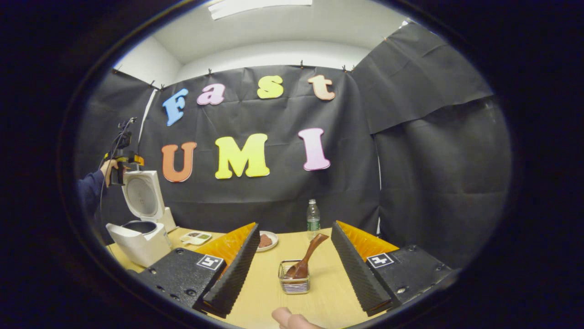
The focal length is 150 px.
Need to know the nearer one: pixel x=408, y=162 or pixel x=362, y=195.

pixel x=408, y=162

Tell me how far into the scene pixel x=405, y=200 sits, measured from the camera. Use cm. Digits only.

67.3

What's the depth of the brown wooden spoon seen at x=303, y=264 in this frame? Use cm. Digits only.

30.0

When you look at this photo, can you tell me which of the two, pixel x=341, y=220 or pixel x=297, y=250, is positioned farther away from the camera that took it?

pixel x=341, y=220

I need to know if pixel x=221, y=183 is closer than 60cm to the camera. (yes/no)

no

